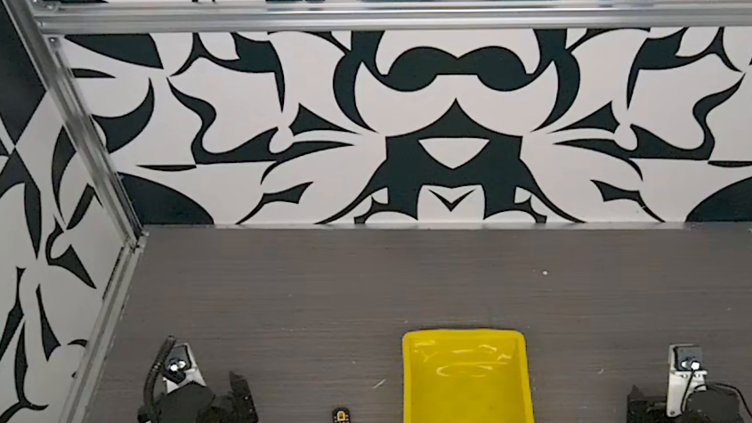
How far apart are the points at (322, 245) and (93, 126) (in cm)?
42.5
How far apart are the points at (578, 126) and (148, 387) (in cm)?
79.0
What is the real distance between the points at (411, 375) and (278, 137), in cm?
47.5
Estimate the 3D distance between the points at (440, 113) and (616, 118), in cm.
29.3
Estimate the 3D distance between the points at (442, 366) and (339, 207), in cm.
38.6
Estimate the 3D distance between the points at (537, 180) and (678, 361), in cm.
48.1
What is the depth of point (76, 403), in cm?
106.2
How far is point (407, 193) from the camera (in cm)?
122.5
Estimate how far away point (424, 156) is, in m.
1.164
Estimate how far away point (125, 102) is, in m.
1.074
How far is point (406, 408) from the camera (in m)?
0.921
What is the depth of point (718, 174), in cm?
120.0
